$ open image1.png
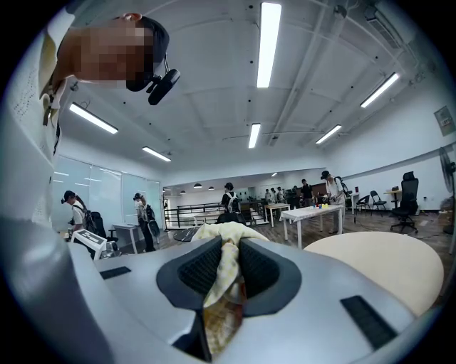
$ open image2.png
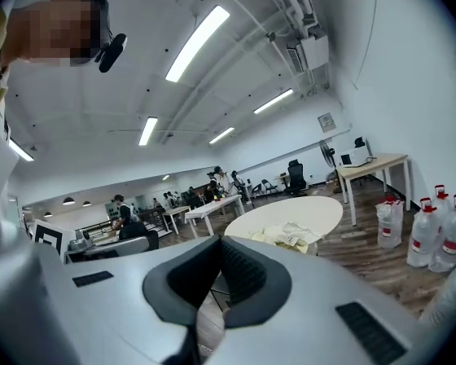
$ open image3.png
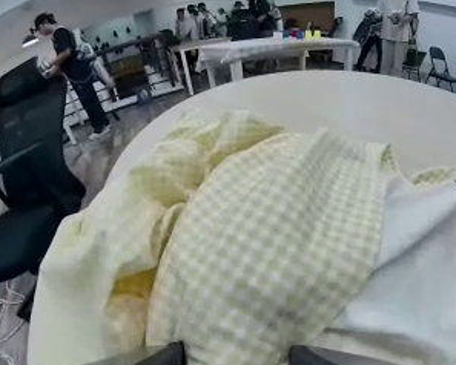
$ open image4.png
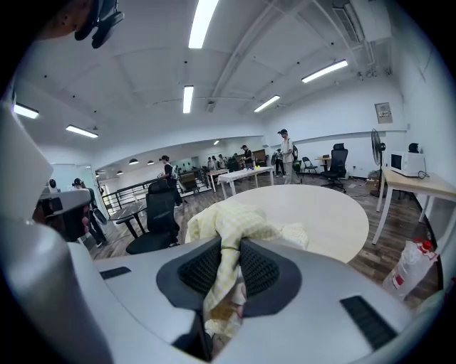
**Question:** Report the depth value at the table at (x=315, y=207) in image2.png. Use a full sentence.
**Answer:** Measured from the camera, the table at (x=315, y=207) in image2.png is 105 centimetres away.

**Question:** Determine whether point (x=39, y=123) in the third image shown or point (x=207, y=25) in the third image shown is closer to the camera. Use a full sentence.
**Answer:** Comparing point (x=39, y=123) in the third image shown with point (x=207, y=25) in the third image shown, the nearer to the camera is point (x=39, y=123) in the third image shown.

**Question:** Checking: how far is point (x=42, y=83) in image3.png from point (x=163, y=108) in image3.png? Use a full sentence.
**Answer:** The straight-line distance between point (x=42, y=83) in image3.png and point (x=163, y=108) in image3.png is 292 centimetres.

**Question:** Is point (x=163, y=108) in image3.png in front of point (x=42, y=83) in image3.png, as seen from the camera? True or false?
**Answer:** False.

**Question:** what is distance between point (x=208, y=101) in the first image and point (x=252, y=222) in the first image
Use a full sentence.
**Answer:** The vector from point (x=208, y=101) in the first image to point (x=252, y=222) in the first image has a length of 513 centimetres.

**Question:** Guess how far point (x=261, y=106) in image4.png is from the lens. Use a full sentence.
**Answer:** Seen from the camera, point (x=261, y=106) in image4.png lies at a depth of 376 centimetres.

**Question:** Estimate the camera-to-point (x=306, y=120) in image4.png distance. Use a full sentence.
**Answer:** From where the picture was taken, point (x=306, y=120) in image4.png is about 380 centimetres away.

